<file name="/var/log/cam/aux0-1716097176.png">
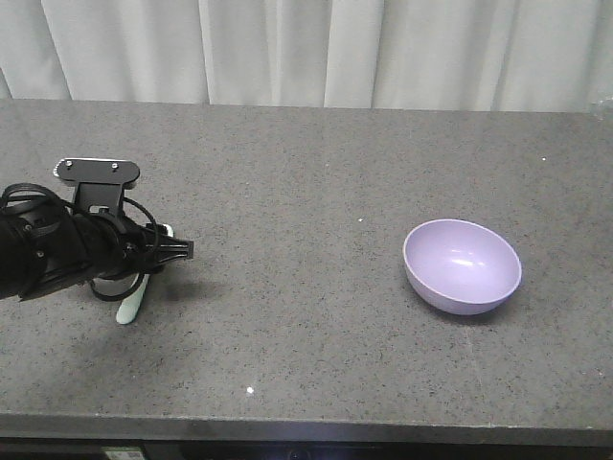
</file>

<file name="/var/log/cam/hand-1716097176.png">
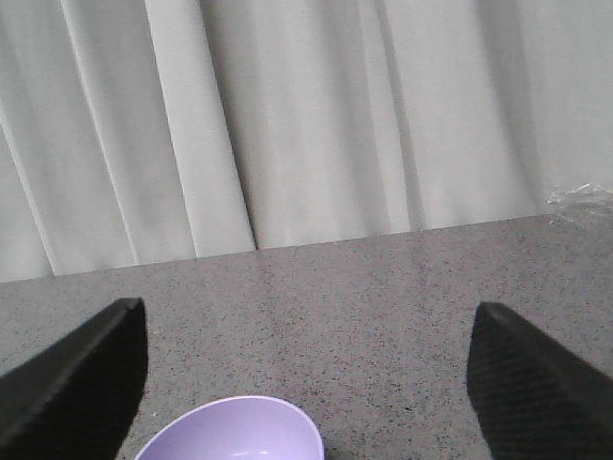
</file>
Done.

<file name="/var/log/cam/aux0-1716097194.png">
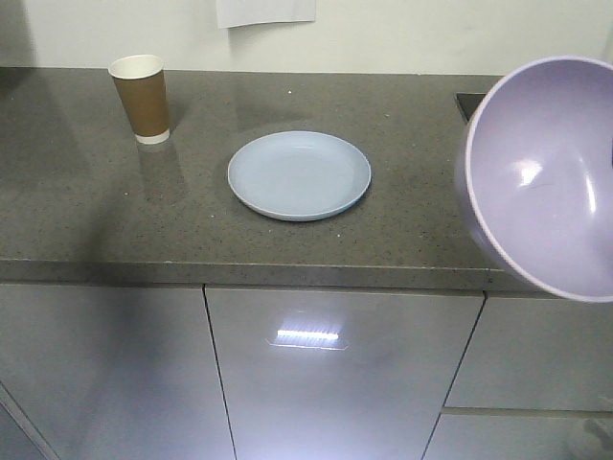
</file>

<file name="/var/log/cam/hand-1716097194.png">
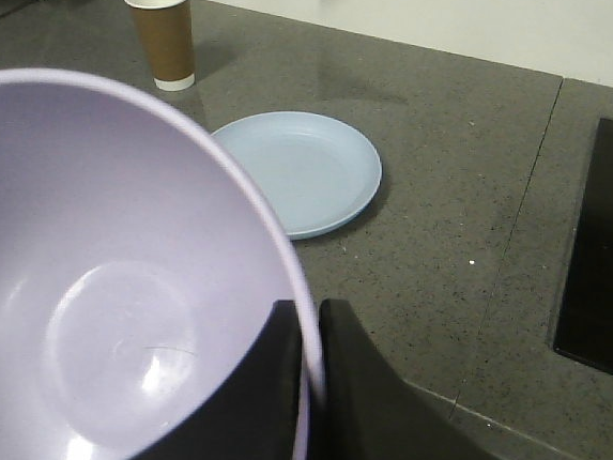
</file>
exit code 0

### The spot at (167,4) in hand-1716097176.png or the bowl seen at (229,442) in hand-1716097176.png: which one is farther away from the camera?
the spot at (167,4) in hand-1716097176.png

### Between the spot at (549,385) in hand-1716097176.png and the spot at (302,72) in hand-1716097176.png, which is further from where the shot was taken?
The spot at (302,72) in hand-1716097176.png is more distant.

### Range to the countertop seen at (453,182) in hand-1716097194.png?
Estimated at 624 mm.

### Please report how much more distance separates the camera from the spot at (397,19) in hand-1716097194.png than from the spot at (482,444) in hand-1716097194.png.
Around 437 mm deeper.

